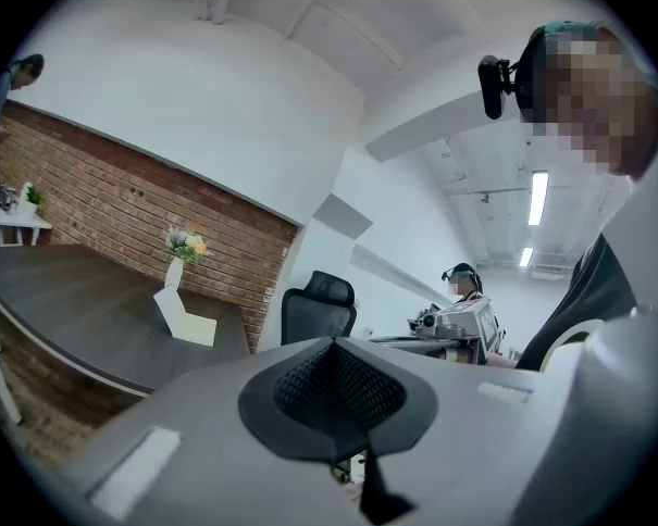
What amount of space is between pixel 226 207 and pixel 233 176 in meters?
0.21

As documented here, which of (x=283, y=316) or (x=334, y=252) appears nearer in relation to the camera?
(x=283, y=316)

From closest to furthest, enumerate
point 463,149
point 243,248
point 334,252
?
1. point 243,248
2. point 334,252
3. point 463,149

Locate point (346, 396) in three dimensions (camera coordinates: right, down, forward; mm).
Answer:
(11, 83, 85)

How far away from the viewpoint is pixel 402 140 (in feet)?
2.94

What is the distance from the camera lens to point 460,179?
1812mm

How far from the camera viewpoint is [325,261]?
1.13 metres

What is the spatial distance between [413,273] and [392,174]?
1.15 m

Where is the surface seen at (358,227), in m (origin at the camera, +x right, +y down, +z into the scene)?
(0.212, -0.256, 1.157)

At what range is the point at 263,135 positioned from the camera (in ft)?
2.84

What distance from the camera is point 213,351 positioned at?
46.2 centimetres

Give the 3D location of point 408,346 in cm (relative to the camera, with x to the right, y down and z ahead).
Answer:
(8.6, 9.1, 15.6)

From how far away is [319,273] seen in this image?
3.178 ft

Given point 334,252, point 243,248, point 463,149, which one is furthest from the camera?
point 463,149

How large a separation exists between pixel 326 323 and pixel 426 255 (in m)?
1.73

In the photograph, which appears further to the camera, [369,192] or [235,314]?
[369,192]

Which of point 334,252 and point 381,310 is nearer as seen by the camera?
point 334,252

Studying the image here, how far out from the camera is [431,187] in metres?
2.01

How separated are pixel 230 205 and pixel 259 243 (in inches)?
12.45

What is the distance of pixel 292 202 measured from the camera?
1.02 m

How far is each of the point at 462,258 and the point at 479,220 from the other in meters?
0.95

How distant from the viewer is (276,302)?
40.52 inches

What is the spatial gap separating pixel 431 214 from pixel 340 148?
1.60 metres
